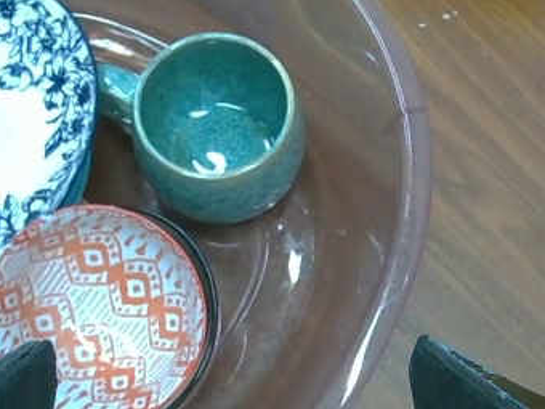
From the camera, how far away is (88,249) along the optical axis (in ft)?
1.114

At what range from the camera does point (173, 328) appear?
1.096 ft

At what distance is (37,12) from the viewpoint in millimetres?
398

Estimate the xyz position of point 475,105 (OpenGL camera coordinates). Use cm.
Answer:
(14.2, 6.9, -46.3)

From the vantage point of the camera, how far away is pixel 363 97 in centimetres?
32.1

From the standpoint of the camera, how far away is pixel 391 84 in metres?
0.292

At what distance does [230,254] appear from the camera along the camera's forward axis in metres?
0.430

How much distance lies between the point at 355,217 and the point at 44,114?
0.212 metres

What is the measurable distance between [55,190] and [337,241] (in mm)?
188

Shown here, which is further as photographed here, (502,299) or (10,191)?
(502,299)

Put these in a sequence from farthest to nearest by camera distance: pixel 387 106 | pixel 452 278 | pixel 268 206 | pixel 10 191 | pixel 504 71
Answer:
1. pixel 504 71
2. pixel 452 278
3. pixel 268 206
4. pixel 10 191
5. pixel 387 106

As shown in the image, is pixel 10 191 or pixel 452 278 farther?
pixel 452 278

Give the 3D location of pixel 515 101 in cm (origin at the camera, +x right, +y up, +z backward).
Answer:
(17.1, 7.1, -46.4)

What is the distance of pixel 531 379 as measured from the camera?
1.338ft

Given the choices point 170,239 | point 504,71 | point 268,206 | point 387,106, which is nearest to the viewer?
point 387,106

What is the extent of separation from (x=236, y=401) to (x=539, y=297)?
21.3 cm

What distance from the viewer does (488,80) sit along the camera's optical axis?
468 millimetres

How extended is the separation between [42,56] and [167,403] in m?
0.227

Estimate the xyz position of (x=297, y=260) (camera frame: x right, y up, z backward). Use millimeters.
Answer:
(17, -39, -429)

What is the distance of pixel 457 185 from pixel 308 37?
162 millimetres

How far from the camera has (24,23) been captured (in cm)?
40.1

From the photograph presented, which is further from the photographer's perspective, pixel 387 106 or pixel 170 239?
pixel 170 239

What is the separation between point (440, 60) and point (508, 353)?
0.694ft
